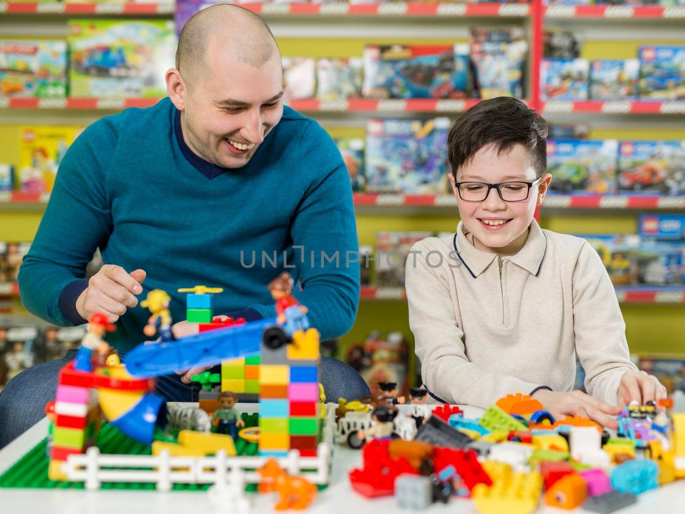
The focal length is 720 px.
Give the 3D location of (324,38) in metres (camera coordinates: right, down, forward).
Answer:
(-0.08, -0.93, 3.05)

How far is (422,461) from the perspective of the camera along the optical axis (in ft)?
2.69

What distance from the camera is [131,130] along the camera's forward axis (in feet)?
5.26

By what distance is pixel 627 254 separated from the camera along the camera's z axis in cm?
289

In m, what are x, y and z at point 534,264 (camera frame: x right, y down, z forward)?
(0.39, 0.01, 1.46)

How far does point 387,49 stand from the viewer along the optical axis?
2.81 meters

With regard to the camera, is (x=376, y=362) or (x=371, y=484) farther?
(x=376, y=362)

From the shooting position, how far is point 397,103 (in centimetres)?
276

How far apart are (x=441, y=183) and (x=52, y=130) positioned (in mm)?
1557

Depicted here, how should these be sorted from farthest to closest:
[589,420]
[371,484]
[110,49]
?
[110,49] > [589,420] > [371,484]

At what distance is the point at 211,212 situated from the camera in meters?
1.56

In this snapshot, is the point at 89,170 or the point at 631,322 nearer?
the point at 89,170

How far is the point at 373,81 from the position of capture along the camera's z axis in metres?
2.81

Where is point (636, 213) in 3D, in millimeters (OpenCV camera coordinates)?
(1276, -190, 3103)

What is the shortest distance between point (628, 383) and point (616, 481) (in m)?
0.38

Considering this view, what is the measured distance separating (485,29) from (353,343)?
140 cm

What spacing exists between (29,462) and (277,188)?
2.77ft

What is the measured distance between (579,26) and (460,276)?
6.49 feet

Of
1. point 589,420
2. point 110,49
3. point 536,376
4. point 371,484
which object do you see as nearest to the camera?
point 371,484

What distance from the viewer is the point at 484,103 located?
153cm

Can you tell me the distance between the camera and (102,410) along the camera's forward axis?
0.90m

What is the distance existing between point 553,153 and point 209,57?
182 cm

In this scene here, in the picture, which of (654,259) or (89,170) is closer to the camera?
(89,170)
